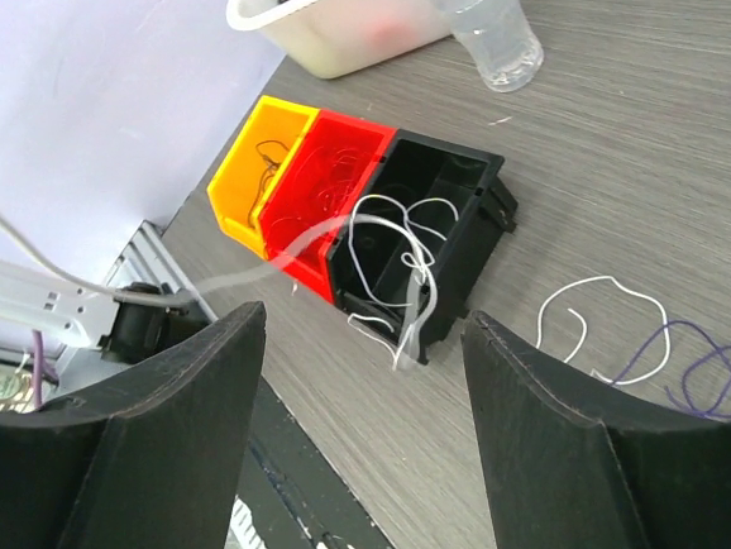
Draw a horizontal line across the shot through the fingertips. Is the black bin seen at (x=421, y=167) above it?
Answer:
Yes.
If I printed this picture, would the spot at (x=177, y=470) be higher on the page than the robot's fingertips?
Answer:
No.
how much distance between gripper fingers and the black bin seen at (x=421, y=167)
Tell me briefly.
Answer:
The black bin seen at (x=421, y=167) lies roughly 369 mm from the fingertips.
